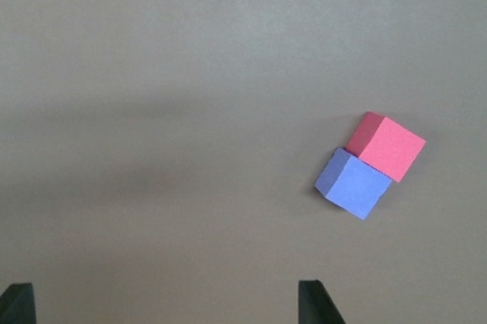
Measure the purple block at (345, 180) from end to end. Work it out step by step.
Physical size ≈ 7.3 cm
Edge pixels: (325, 168), (377, 200)
Apparent size = sqrt((377 - 325)^2 + (200 - 168)^2) = 61 px
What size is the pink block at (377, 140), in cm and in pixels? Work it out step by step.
Physical size ≈ 7.5 cm
Edge pixels: (358, 128), (412, 161)
Apparent size = sqrt((412 - 358)^2 + (161 - 128)^2) = 63 px
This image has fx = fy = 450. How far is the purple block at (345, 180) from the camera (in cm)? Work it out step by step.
Depth = focal length * physical size / apparent size = 450 * 7.3 / 61 = 53.9 cm
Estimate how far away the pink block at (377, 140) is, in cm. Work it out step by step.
Depth = focal length * physical size / apparent size = 450 * 7.5 / 63 = 53.6 cm
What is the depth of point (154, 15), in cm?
57.9
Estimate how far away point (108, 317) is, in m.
0.646
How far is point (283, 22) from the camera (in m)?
0.573
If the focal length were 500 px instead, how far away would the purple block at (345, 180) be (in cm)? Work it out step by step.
Depth = focal length * physical size / apparent size = 500 * 7.3 / 61 = 59.8 cm
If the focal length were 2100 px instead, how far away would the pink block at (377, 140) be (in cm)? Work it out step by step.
Depth = focal length * physical size / apparent size = 2100 * 7.5 / 63 = 250.0 cm
